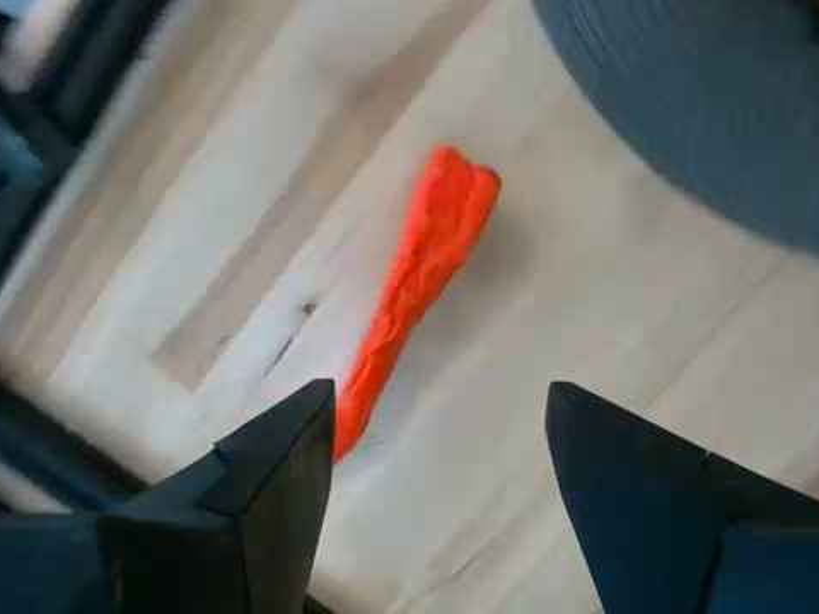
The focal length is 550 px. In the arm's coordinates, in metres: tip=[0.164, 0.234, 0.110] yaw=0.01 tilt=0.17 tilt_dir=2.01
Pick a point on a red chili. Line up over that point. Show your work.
Red chili: at (415, 292)
Where the gripper would land: (448, 300)
Offset right in the picture ≈ -0.013 m
Offset up in the picture ≈ 0.007 m
Picture right, in the arm's axes = (cos(yaw), sin(yaw)) = (cos(0.01), sin(0.01)) = (1.000, 0.010)
Picture up, in the arm's axes = (-sin(yaw), cos(yaw)) = (-0.010, 1.000)
Move = offset right · picture right + offset up · picture up = -0.013 · (1.000, 0.010) + 0.007 · (-0.010, 1.000) = (-0.013, 0.007) m
Goal = tip + move = (0.164, 0.234) + (-0.013, 0.007) = (0.151, 0.241) m
Length of the move = √((-0.013)² + 0.007²) = 0.015 m
Lined up before the move (within 0.02 m)? 0.015 < 0.02, so yes
